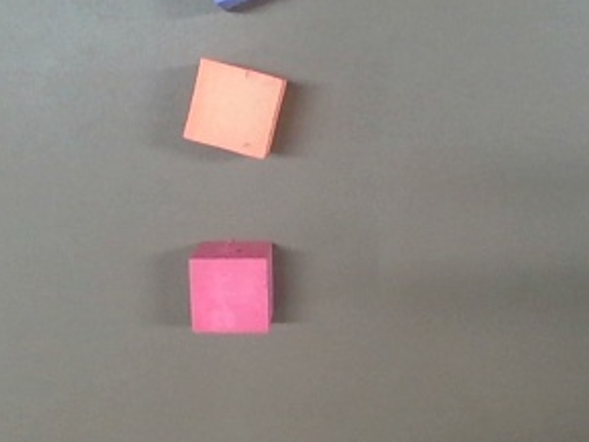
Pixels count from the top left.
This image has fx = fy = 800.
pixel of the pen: not found
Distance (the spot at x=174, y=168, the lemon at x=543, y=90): not found
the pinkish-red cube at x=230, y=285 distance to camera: 0.603 meters
